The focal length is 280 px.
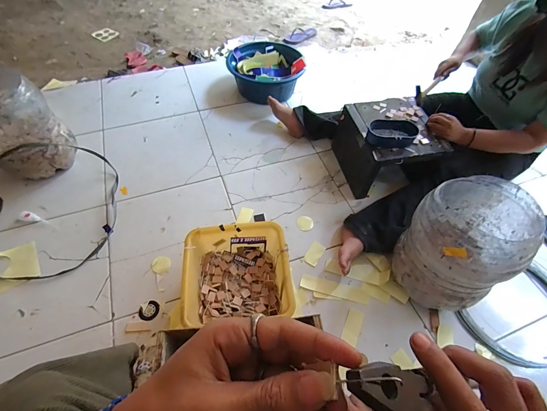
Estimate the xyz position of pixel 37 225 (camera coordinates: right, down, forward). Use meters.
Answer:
(-0.752, 0.063, 0.900)

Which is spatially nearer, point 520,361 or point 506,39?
point 520,361

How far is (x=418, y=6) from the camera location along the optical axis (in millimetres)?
1829

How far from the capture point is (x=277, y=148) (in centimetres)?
112.6

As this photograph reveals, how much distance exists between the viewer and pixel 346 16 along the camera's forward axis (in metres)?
1.802

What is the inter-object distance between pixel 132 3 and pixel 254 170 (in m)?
1.858

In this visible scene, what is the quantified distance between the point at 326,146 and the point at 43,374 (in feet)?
3.416

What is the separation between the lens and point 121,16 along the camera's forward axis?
1.915 meters

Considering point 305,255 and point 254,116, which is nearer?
point 305,255

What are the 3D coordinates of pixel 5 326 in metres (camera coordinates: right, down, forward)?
(-0.697, 0.315, 0.732)

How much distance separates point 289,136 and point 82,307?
898mm

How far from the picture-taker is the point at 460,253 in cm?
58.4

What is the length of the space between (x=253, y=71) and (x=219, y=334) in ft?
4.299

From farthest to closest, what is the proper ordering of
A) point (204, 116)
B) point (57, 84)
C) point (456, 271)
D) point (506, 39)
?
point (57, 84) → point (204, 116) → point (506, 39) → point (456, 271)

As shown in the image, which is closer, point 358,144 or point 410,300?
point 410,300

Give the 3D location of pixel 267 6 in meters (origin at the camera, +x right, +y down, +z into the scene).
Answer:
(-0.042, -1.344, 1.911)

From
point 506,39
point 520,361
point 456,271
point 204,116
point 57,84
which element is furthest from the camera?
point 57,84

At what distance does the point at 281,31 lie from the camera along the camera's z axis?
175.2 cm

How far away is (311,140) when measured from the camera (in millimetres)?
1147

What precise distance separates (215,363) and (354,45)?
184.8cm

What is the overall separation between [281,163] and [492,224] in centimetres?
67.6

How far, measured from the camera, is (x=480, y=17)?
1.362m

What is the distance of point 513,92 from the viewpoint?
0.856 metres
